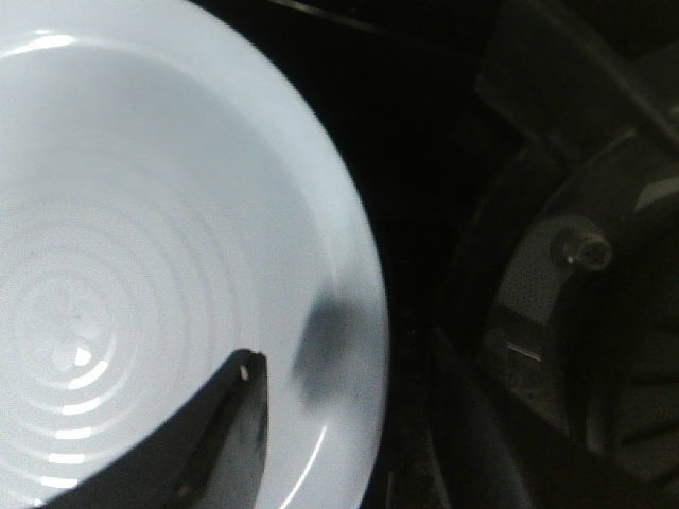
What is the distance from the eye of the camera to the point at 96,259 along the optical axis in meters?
0.139

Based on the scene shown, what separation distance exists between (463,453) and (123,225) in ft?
0.327

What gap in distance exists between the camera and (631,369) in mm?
103

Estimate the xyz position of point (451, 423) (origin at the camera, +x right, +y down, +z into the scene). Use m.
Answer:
(0.021, 0.033, 0.096)

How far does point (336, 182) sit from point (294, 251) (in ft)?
0.065

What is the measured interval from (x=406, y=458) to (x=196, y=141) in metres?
0.098

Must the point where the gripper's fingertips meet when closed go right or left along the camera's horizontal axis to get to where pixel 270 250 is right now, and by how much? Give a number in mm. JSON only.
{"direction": "left", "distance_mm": 19}

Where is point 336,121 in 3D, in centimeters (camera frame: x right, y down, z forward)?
(0.0, -3.3, 14.4)

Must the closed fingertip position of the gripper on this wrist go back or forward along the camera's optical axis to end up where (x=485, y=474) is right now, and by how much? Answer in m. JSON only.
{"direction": "back", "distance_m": 0.039}

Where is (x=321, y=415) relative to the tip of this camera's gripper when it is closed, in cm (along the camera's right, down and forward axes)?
(-0.6, 0.8, 0.4)

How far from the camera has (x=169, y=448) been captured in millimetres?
76

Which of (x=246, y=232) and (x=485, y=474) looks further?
(x=246, y=232)

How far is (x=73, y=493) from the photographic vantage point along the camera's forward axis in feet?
0.215

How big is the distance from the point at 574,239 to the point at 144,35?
0.370 ft

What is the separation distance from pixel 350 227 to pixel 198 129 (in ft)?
0.149

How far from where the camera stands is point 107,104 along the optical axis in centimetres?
13.3

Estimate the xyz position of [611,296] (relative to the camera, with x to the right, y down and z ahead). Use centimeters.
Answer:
(6.0, 1.2, 11.5)

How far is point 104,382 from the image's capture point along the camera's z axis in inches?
5.44

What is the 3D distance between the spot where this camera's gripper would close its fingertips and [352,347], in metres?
0.008

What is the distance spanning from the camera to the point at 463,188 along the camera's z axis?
137 mm

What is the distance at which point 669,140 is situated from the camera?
0.112m

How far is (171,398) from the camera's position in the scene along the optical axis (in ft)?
0.441

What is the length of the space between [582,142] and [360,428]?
0.083 metres

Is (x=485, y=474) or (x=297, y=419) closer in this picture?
(x=485, y=474)
